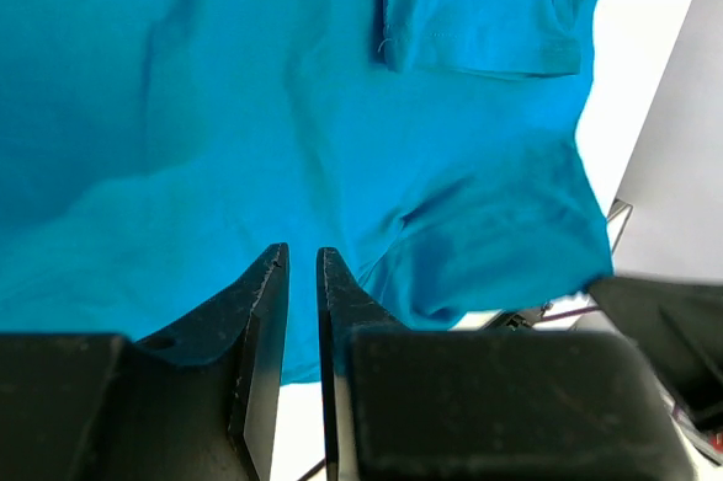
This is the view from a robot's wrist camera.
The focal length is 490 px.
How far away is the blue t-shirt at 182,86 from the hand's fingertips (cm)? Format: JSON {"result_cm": 7.2}
